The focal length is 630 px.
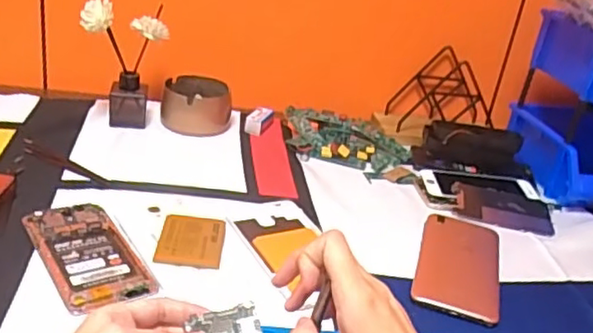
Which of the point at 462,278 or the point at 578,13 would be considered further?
the point at 578,13

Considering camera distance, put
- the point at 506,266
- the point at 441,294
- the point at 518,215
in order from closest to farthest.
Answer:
1. the point at 441,294
2. the point at 506,266
3. the point at 518,215

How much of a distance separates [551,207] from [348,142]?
0.249m

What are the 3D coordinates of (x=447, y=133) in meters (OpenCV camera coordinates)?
(0.186, -0.041, 0.775)

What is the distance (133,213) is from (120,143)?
16.1cm

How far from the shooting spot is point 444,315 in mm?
528

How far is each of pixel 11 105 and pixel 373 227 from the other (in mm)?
478

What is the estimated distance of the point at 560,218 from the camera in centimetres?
71.0

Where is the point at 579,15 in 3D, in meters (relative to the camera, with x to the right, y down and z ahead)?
(0.321, -0.172, 0.716)

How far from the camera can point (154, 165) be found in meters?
0.699

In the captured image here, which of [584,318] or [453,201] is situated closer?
[584,318]

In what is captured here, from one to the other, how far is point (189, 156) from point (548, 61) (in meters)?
0.455

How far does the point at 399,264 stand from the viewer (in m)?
0.581

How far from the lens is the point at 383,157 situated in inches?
30.68

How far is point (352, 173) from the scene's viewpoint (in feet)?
2.440

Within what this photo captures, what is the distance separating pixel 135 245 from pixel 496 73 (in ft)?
1.941

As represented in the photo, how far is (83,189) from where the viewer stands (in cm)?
62.1

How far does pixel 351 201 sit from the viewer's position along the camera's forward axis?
67.8cm

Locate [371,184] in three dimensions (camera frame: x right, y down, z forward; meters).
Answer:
(0.086, 0.020, 0.726)

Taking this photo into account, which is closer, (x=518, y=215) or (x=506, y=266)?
(x=506, y=266)

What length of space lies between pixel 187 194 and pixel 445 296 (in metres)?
0.275

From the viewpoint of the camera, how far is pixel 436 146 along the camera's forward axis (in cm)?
78.5

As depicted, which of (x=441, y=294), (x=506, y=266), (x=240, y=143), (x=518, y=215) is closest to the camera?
(x=441, y=294)
